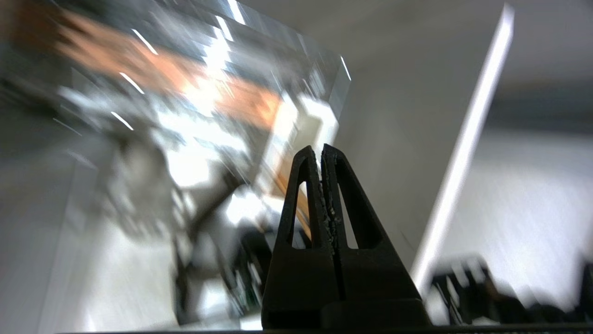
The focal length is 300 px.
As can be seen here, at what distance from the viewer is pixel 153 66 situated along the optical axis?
0.396 metres

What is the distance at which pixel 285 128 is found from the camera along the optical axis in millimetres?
458

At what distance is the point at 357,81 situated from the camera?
17.96 inches

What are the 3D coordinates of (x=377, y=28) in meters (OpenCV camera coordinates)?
(0.114, -0.201, 0.421)

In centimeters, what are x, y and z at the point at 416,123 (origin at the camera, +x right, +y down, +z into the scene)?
(14.3, -5.8, 35.8)

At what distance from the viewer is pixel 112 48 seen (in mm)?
375

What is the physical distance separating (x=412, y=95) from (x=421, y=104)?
0.019m

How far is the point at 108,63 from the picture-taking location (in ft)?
1.238

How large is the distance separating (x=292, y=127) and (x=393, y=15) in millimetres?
205

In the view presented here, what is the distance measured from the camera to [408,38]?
15.12 inches

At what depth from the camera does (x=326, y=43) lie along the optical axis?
1.532 ft

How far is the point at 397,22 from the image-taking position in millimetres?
395

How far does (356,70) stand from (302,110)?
103mm

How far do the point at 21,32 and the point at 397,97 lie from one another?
45.1 centimetres

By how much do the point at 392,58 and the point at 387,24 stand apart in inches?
1.95

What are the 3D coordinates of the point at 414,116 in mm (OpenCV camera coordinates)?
(142, -66, 360)

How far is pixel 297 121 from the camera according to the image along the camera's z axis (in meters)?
0.461

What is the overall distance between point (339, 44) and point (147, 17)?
270mm
